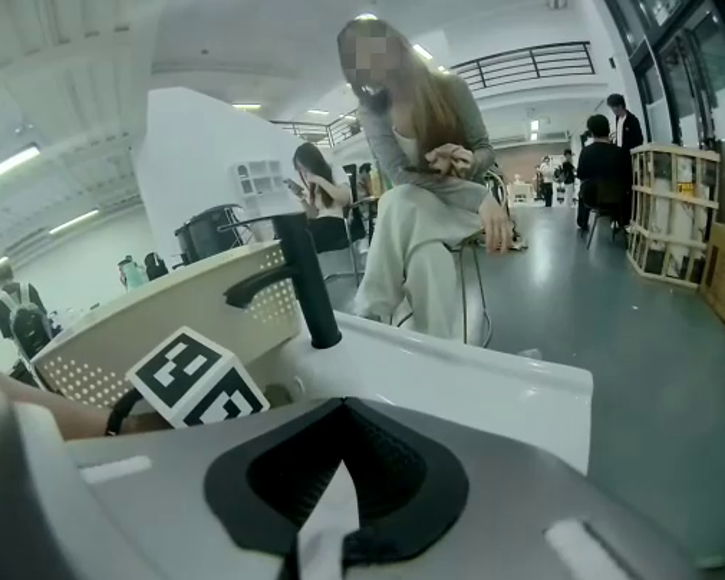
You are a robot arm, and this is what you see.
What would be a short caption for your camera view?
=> Gripper at a sink in a busy workspace
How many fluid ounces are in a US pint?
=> There are 16 US fluid ounces in a US pint.
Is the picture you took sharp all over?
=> No, it's rather soft and hazy.
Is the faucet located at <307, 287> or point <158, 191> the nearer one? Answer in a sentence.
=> The faucet located at <307, 287> is the nearer one.
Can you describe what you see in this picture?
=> A black faucet stands on a white sink beside a cream perforated basket, with a person seated on a stool behind it and other people around a large indoor room.
